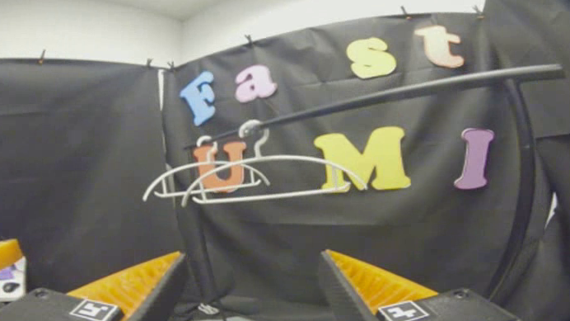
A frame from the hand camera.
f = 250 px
The distance from the surface at [292, 169] to the surface at [66, 280] is 1337 millimeters.
The camera's distance to the surface at [66, 280] comes out to 710 millimeters.
Out of the surface at [409, 206] and the surface at [292, 169], closest to the camera is the surface at [409, 206].
The camera's distance to the surface at [100, 114] comes out to 982 millimeters.
The surface at [395, 264] has a depth from the camera of 849 millimeters.
The camera is separated from the surface at [397, 72] by 813 millimeters.
